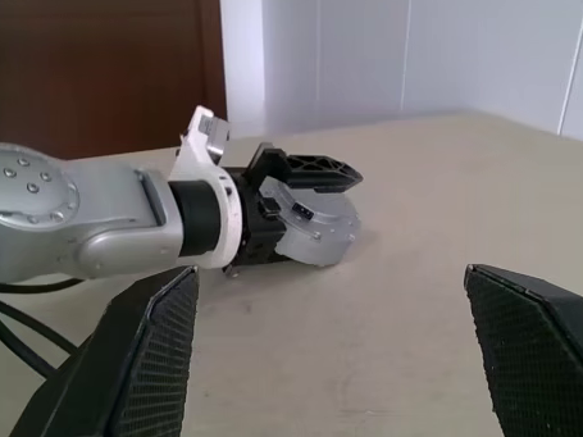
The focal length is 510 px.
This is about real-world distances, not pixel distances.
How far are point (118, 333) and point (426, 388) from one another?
20.6 cm

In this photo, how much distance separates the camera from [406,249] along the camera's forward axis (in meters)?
0.374

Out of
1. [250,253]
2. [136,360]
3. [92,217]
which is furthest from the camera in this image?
[250,253]

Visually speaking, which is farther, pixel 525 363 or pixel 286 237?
pixel 286 237

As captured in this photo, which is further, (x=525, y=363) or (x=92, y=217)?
(x=92, y=217)

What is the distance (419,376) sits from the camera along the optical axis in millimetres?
252

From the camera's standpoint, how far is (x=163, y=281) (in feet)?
0.286

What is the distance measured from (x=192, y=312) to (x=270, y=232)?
0.650ft

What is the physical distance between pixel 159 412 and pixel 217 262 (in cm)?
21.4

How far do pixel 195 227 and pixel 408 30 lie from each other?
70.5cm

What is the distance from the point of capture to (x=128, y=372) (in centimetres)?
6.4

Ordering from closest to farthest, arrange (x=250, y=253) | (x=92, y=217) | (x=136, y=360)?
(x=136, y=360)
(x=92, y=217)
(x=250, y=253)

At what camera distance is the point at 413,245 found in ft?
1.247

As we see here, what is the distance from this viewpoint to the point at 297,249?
1.038 ft

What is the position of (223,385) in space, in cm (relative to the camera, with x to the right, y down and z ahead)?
(-3.4, 8.4, 24.9)

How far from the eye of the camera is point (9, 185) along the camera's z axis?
20.7 centimetres

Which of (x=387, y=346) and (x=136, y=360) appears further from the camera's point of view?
(x=387, y=346)

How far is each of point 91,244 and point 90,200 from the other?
0.020m

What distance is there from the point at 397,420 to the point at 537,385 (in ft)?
0.550

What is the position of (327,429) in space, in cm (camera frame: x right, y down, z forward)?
(1.6, 9.5, 22.2)

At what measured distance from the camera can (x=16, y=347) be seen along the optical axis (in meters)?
0.204

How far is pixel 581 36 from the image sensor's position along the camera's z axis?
2.030 ft

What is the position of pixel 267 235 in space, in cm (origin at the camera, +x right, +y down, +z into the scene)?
(-1.4, 1.0, 29.4)
